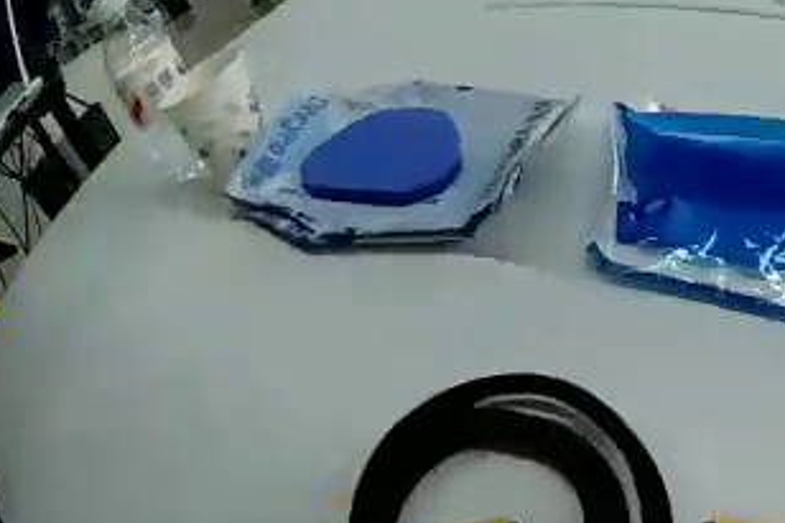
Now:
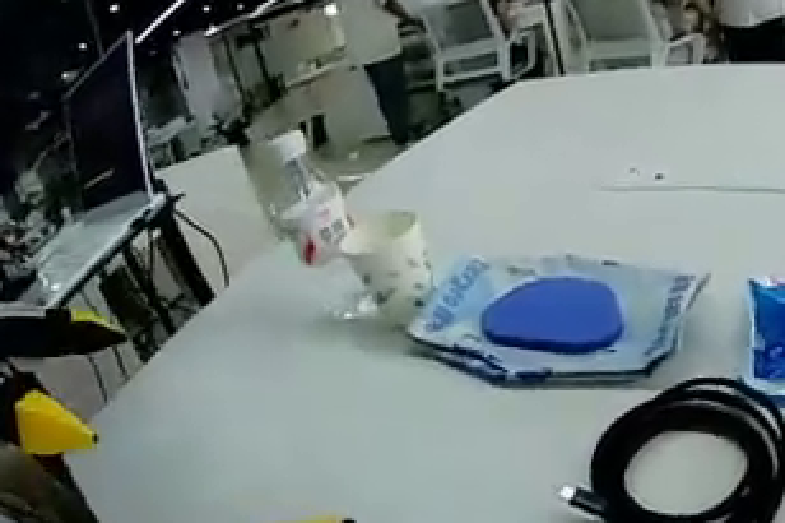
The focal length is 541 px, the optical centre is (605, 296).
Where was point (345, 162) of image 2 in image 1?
hidden
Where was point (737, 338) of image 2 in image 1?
[609, 184]
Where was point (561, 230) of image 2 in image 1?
[428, 56]
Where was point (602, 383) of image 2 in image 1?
[417, 246]
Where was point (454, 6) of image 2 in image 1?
out of view
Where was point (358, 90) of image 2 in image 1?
out of view
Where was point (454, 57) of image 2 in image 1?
out of view
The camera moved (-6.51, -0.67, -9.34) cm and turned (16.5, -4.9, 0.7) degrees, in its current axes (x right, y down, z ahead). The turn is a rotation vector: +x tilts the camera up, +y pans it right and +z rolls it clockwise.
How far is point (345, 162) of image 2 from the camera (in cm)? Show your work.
In image 1: hidden, so can't triangulate
Depth ≈ 389.1 cm
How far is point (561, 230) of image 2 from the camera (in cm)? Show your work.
In image 1: (428, 56)
Lens distortion: too large to triangulate
Depth ≈ 52.8 cm
